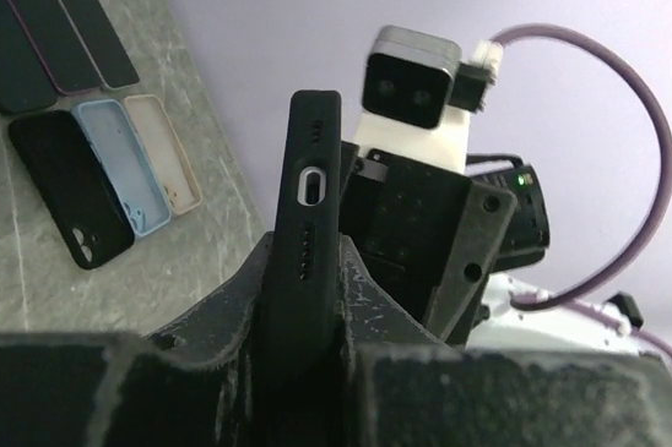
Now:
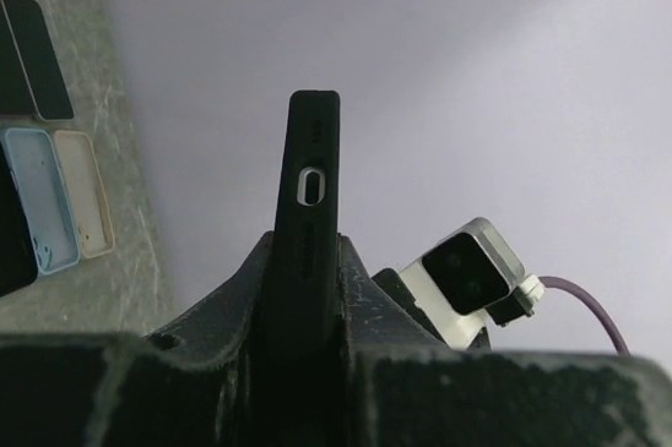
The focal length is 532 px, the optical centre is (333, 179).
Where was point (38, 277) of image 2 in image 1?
[136, 239]
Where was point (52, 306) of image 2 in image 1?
[154, 264]
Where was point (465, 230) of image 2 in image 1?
moved
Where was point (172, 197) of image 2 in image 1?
[250, 142]
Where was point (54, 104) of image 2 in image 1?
[118, 72]
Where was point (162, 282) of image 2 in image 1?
[254, 225]
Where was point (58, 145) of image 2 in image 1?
[130, 111]
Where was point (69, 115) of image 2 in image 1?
[135, 80]
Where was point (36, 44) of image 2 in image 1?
[89, 15]
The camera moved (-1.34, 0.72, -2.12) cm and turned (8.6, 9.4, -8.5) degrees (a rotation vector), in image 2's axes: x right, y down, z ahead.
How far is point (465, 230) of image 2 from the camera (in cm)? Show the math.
In image 1: it moved, so can't triangulate
Estimated depth ≈ 28.6 cm
